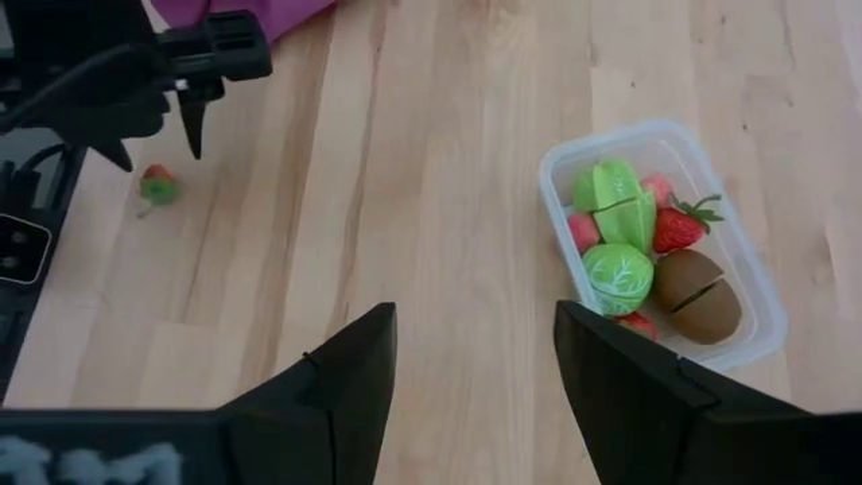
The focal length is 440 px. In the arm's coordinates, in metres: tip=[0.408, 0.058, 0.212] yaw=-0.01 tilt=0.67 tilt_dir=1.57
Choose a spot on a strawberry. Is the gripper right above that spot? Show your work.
Strawberry: pixel (582, 224)
Spot straight below the gripper: (448, 364)
Offset right in the image ≈ 0.097 m
Offset up in the image ≈ 0.096 m
Image right, in the arm's axes = (cos(yaw), sin(yaw)) = (cos(-0.01), sin(-0.01)) = (1.000, -0.010)
Image up, in the arm's axes = (-sin(yaw), cos(yaw)) = (0.010, 1.000)
Move = offset right × image right + offset up × image up = 0.097 × (1.000, -0.010) + 0.096 × (0.010, 1.000) = (0.098, 0.095) m
Goal = tip + move = (0.408, 0.058) + (0.098, 0.095) = (0.506, 0.153) m
Distance to move = √(0.098² + 0.095²) = 0.136 m
Lined up (within 0.02 m)? 0.136 ≥ 0.02, so no
